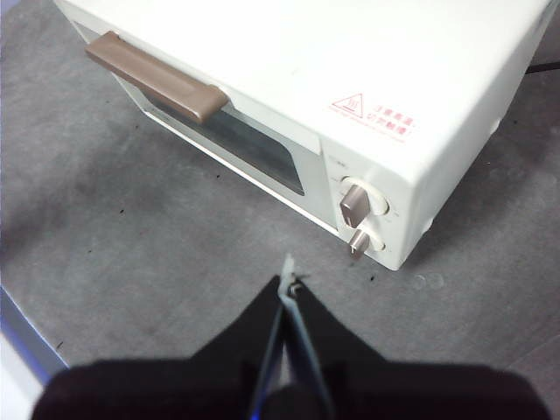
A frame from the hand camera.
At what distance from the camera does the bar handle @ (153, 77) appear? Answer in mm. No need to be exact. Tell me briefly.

Roughly 286 mm from the viewpoint.

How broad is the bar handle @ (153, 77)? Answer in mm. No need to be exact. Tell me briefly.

roughly 26 mm

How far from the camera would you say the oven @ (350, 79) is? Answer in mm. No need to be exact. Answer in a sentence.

The depth is 244 mm.

